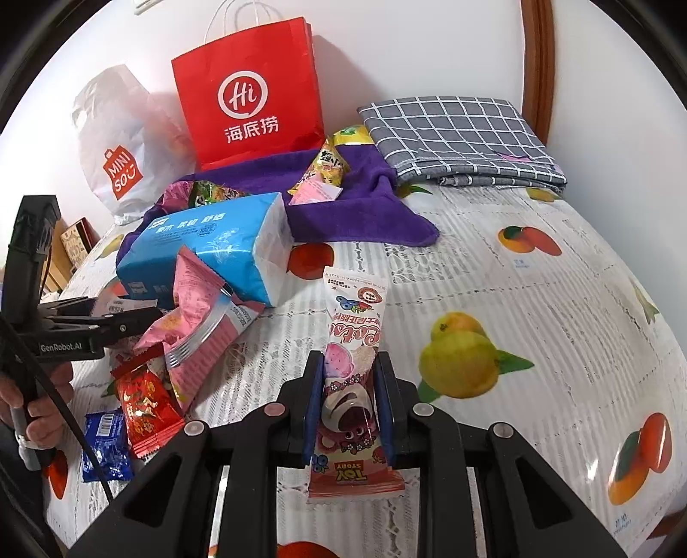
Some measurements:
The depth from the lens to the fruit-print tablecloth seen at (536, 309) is 17.0 cm.
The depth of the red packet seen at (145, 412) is 11.2 cm.
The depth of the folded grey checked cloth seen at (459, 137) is 36.2 cm.
